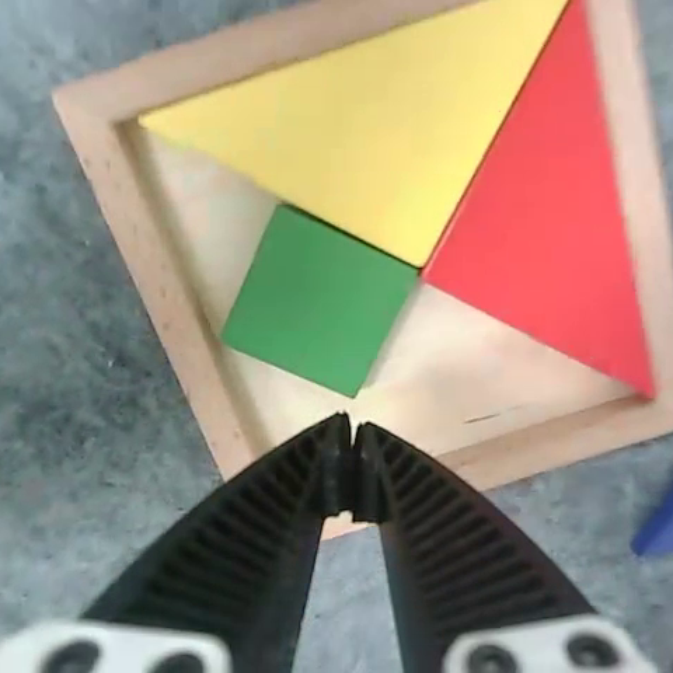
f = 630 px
Is the green square narrow enough for gripper fingers that max out at 9 centimeters? Answer yes or no.
yes

Right or left? Which way must the red triangle seen at (533,251) be moved for it to appear horizontally centred in the photo?
left

Seen from the wrist camera, is moving the yellow triangle seen at (370,133) toward the red triangle seen at (533,251) a move to the right or to the left?
right

Across the image, toward the green square, which way does the square wooden tray seen at (505,410) need to go? Left or right?
left

The square wooden tray seen at (505,410) is the goal: which vertical direction on screen gets the green square there?
down

